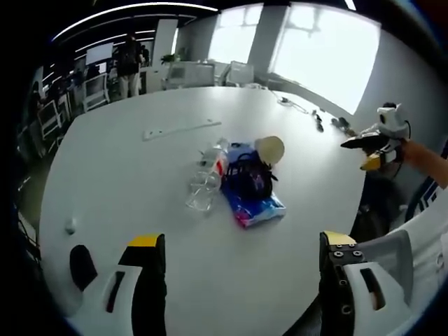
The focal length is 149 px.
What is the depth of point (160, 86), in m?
2.146
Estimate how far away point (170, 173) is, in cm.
31.9
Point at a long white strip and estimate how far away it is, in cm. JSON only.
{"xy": [182, 130], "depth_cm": 46.0}
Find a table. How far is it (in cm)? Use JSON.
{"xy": [140, 175], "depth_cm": 29.2}
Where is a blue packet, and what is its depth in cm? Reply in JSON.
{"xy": [257, 208], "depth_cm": 28.1}
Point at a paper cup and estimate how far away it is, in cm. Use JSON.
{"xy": [270, 148], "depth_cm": 34.9}
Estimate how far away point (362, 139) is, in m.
0.273
